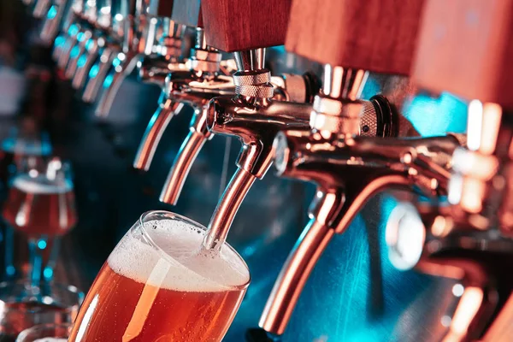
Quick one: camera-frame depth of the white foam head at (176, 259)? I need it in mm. 656mm
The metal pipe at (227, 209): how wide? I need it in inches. 0.5in
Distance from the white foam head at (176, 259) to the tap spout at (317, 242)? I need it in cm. 17.5cm
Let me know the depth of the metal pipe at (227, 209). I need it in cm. 60.5cm
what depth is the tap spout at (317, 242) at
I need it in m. 0.500m
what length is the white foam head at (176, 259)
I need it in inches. 3.2in
